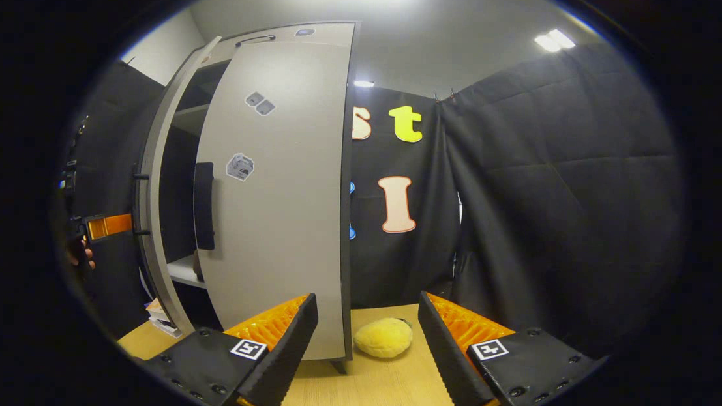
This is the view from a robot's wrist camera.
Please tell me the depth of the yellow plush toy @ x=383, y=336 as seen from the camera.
around 48.0 cm

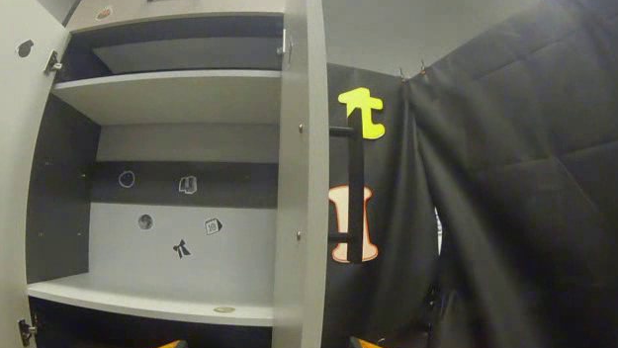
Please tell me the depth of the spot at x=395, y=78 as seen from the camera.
around 147.4 cm

